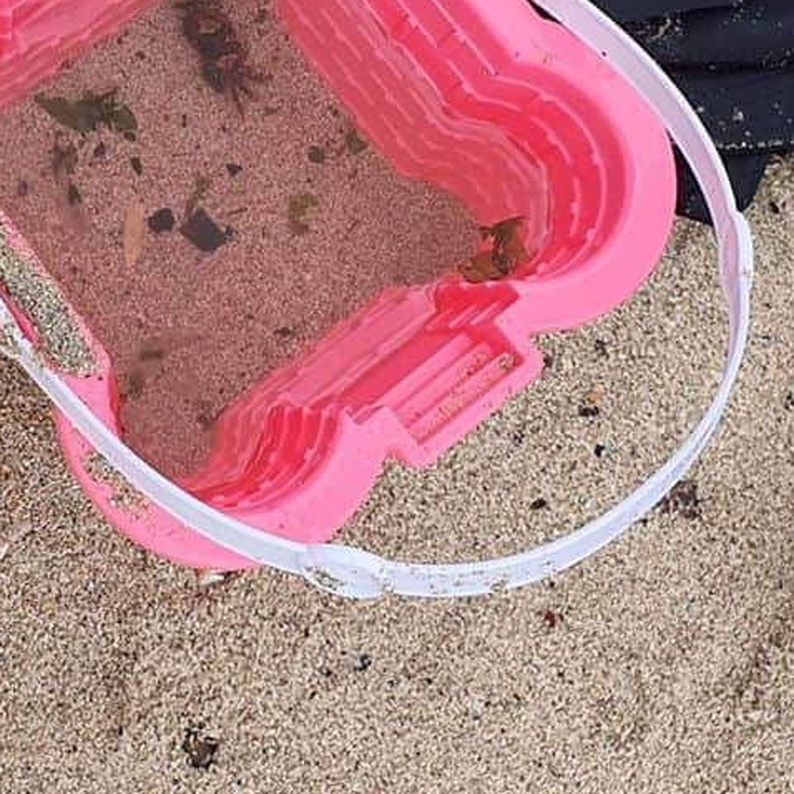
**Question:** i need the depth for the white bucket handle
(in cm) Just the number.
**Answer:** 51.1

